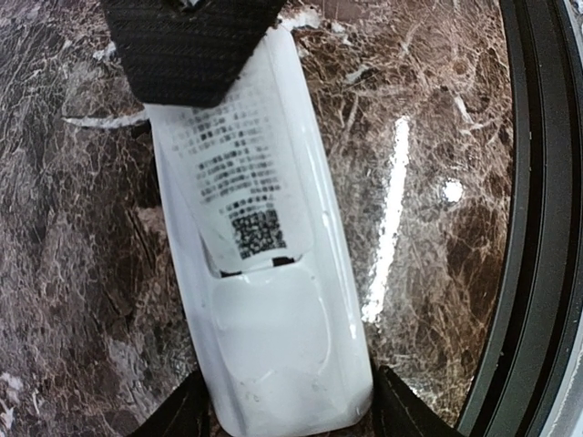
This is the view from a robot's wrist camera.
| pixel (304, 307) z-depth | 0.077 m |
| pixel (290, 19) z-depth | 0.104 m |
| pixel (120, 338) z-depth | 0.097 m |
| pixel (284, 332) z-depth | 0.076 m |
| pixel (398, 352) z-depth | 0.095 m |
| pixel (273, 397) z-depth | 0.076 m |
